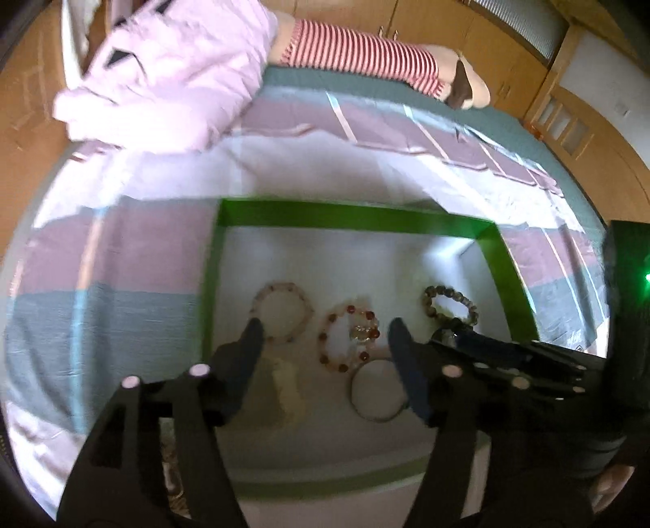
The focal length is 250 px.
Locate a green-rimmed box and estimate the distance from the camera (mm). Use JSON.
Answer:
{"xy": [345, 215], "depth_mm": 208}

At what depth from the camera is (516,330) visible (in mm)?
189

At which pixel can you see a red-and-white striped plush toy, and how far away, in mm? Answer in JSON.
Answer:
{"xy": [366, 57], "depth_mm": 596}

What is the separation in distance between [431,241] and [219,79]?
1.338 ft

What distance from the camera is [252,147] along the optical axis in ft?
1.09

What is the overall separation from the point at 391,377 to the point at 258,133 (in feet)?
1.25

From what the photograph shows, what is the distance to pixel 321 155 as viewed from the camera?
0.34 meters

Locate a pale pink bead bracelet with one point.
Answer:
(280,285)

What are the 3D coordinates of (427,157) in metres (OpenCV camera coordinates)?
(0.185, -0.181, 0.397)

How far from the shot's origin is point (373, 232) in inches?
9.10

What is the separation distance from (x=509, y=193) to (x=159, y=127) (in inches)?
25.50

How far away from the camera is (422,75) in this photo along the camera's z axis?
0.64 metres

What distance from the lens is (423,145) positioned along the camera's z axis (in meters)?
0.43

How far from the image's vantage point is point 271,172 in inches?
12.11

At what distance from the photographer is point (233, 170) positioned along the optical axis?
298 millimetres

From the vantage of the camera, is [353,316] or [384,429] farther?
[353,316]

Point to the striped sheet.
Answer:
(102, 284)

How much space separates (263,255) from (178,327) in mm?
105

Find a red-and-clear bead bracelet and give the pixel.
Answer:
(349,311)

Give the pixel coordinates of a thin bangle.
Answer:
(358, 402)

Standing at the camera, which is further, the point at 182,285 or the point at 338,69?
the point at 338,69

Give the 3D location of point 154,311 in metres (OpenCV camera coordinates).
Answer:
(-0.156, 0.048, 0.187)
